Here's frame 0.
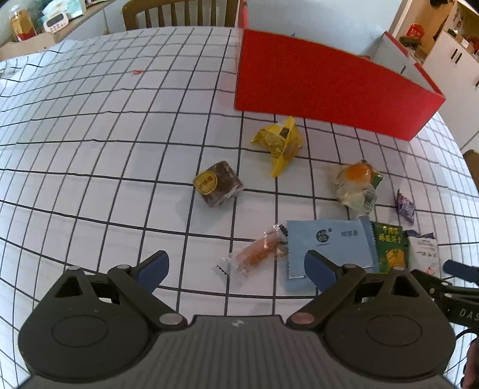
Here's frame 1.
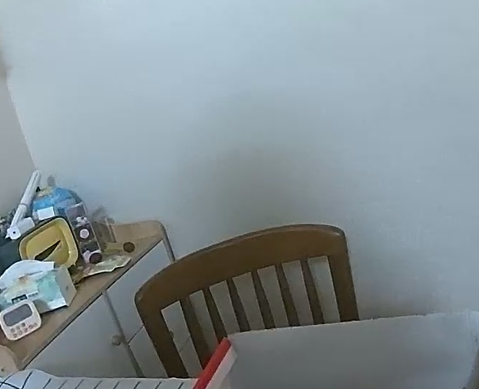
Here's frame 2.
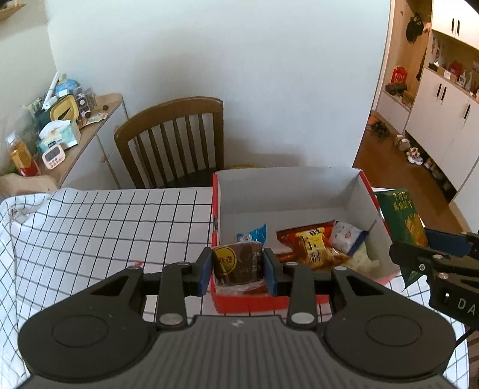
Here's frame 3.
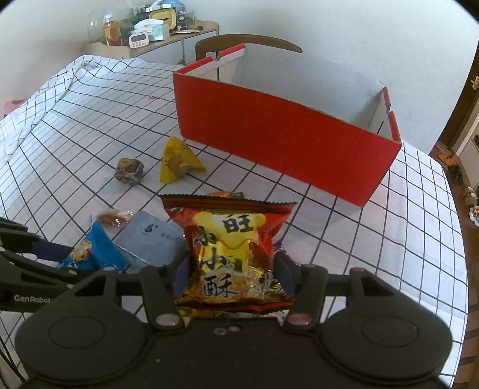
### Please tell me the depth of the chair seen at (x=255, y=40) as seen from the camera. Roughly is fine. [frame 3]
761 millimetres

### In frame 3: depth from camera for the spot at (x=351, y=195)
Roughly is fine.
254 millimetres

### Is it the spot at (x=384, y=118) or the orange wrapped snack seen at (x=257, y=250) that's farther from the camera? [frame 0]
the spot at (x=384, y=118)

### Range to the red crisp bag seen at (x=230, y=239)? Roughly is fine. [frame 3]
134 millimetres

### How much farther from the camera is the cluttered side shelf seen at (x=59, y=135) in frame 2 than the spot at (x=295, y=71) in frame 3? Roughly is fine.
217 millimetres

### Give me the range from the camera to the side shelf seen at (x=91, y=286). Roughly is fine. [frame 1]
1136 millimetres

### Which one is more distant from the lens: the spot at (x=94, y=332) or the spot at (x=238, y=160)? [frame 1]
the spot at (x=238, y=160)

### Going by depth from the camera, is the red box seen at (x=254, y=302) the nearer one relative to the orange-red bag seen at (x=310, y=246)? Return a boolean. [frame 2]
true

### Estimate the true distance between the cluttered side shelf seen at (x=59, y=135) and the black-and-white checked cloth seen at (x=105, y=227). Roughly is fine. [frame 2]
447 millimetres

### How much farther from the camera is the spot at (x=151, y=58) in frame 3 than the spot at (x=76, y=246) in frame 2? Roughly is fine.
283 millimetres

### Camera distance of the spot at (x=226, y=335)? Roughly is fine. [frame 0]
53 millimetres

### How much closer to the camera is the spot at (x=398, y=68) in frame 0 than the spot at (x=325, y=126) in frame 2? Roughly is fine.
846 millimetres

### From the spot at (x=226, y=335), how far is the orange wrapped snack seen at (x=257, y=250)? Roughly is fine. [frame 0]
133 millimetres

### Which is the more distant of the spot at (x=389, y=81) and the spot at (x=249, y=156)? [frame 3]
the spot at (x=389, y=81)

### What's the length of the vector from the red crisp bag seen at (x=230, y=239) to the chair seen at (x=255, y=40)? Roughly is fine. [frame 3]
958 millimetres

